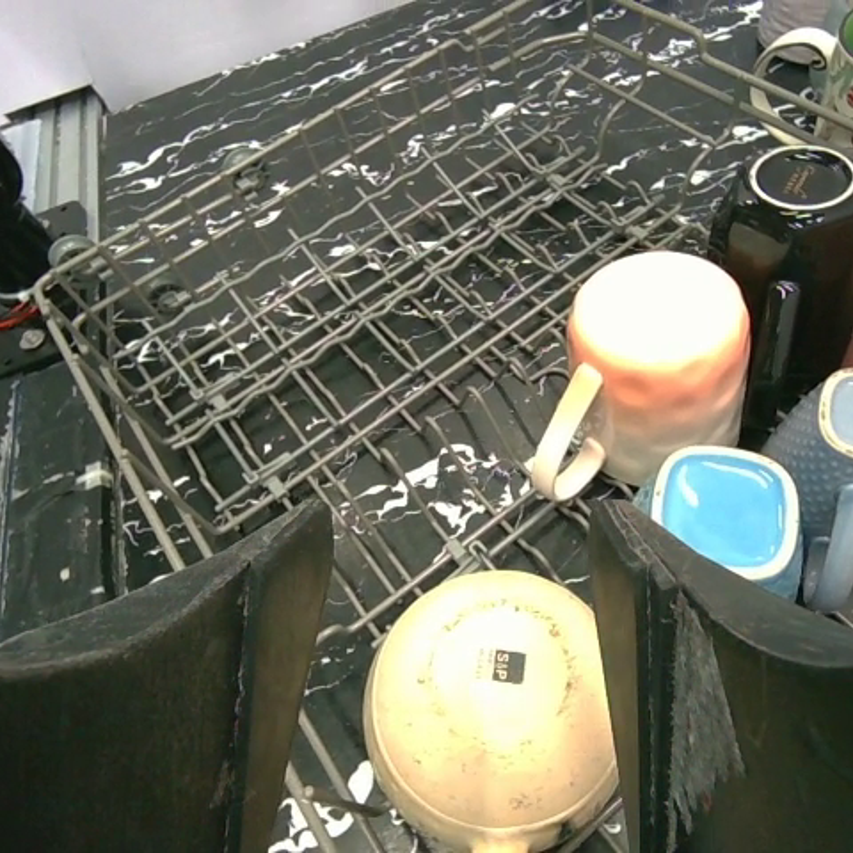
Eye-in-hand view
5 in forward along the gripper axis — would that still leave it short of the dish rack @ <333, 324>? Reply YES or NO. YES.
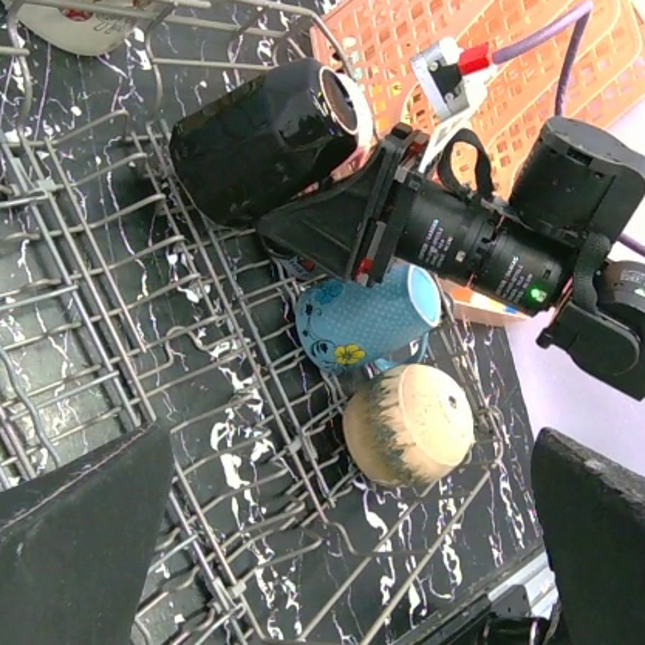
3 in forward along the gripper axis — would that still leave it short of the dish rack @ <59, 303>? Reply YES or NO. YES.
